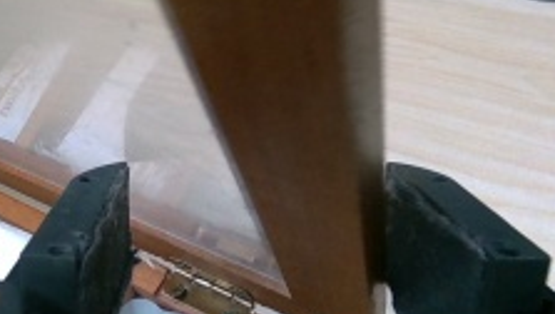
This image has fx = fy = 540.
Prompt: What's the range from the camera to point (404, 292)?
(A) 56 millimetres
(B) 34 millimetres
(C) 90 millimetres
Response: (C)

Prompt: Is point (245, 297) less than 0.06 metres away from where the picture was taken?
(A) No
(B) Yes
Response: (A)

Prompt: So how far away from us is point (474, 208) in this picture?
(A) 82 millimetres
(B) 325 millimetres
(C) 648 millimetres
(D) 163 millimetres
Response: (A)

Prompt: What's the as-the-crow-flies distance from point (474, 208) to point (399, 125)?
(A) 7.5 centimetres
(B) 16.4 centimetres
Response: (B)

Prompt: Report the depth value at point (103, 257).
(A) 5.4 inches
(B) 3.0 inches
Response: (B)

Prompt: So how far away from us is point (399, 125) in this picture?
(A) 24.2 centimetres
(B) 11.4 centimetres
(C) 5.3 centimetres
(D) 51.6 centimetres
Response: (A)

